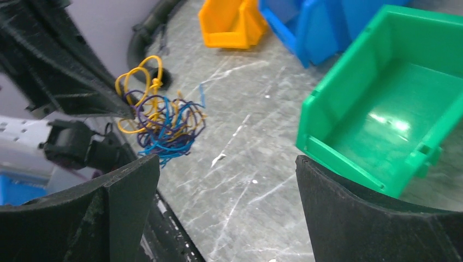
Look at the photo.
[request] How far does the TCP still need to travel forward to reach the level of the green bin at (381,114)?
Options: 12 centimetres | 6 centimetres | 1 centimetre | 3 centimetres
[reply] 12 centimetres
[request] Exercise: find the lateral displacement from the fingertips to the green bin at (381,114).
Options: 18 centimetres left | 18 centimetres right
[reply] 18 centimetres right
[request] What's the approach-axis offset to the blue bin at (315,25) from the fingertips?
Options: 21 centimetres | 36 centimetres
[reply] 21 centimetres
